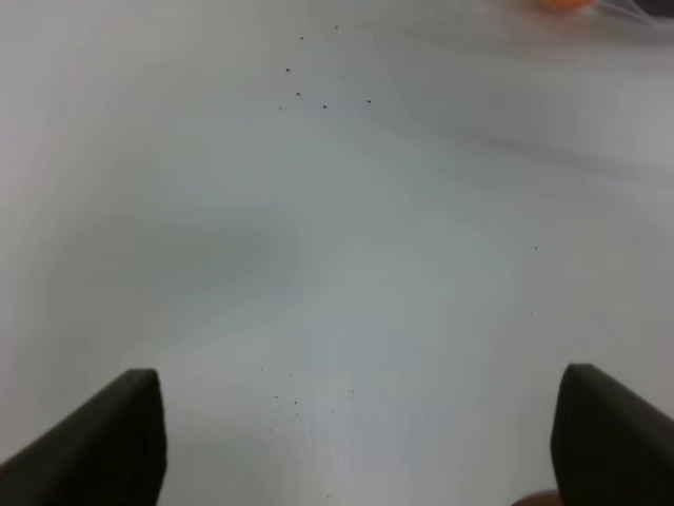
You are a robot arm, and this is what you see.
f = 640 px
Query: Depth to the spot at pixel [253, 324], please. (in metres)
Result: 0.400 m.
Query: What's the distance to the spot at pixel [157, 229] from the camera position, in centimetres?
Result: 43.6 cm.
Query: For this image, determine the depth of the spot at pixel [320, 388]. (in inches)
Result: 14.9 in.
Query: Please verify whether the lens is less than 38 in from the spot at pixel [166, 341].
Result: Yes.
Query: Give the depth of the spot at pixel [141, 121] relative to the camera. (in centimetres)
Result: 48.8 cm.
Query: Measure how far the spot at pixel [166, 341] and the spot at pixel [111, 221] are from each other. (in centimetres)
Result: 10.1 cm.
